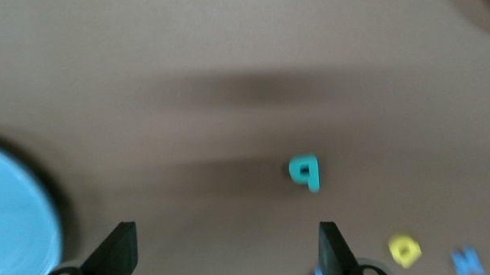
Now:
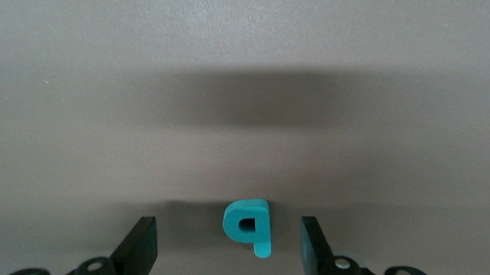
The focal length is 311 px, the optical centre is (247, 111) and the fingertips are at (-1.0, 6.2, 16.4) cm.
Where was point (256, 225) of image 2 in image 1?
[310, 172]
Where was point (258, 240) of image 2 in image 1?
[311, 181]
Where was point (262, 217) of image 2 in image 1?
[313, 167]
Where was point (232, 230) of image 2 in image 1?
[295, 176]
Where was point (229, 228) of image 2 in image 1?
[294, 174]
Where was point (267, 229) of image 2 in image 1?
[316, 174]
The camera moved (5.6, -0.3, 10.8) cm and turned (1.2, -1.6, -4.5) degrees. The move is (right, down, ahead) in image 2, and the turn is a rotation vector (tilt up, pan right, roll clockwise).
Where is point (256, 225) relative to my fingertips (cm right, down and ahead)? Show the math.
Same point in image 1: (310, 172)
Lens distortion: small
Without the rotation = (310, 172) rotated by (-1.2, 1.6, 4.5) degrees = (314, 184)
Shift in x = 314 - 256 = 58 px
Pixels from centre = 314 - 247 = 67 px
Depth = (focal length * move right - pixels from centre * move ahead) / shift = (311 * 5.6 - 67 * 10.8) / 58 = (1741.6 - 723.6) / 58 = 1018 / 58 = 17.6 cm
Right of the camera = (x - centre x) * depth / focal length = (256 - 247) * 17.6 / 311 = 0.5 cm
Down from the camera = (y - centre y) * depth / focal length = (225 - 111) * 17.6 / 311 = 6.5 cm
Offset = (right, down, depth) - fingertips = (0.5, 6.5, 17.6) - (-1.0, 6.2, 16.4) = (1.5, 0.3, 1.2) cm
Between the fingers? maybe
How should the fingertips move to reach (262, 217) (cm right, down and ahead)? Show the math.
Same point in image 1: (313, 167)
Lens distortion: small
Without the rotation = (313, 167) rotated by (-1.2, 1.6, 4.5) degrees = (318, 180)
Shift in x = 318 - 262 = 56 px
Pixels from centre = 318 - 247 = 71 px
Depth = (focal length * move right - pixels from centre * move ahead) / shift = (311 * 5.6 - 71 * 10.8) / 56 = (1741.6 - 766.8) / 56 = 974.8 / 56 = 17.4 cm
Right of the camera = (x - centre x) * depth / focal length = (262 - 247) * 17.4 / 311 = 0.8 cm
Down from the camera = (y - centre y) * depth / focal length = (217 - 111) * 17.4 / 311 = 5.9 cm
Offset = (right, down, depth) - fingertips = (0.8, 5.9, 17.4) - (-1.0, 6.2, 16.4) = (1.8, -0.3, 1.0) cm
Between the fingers? maybe
